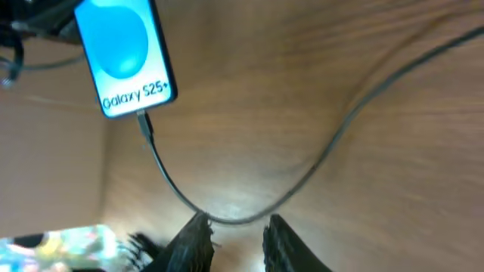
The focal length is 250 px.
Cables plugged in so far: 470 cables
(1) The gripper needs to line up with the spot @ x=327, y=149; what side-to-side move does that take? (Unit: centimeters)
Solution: right by 8.5
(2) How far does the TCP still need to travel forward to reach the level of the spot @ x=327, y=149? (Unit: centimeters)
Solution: 14.0
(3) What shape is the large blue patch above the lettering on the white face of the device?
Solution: Round
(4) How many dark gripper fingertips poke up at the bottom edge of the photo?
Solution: Two
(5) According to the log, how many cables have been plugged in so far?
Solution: 470 cables
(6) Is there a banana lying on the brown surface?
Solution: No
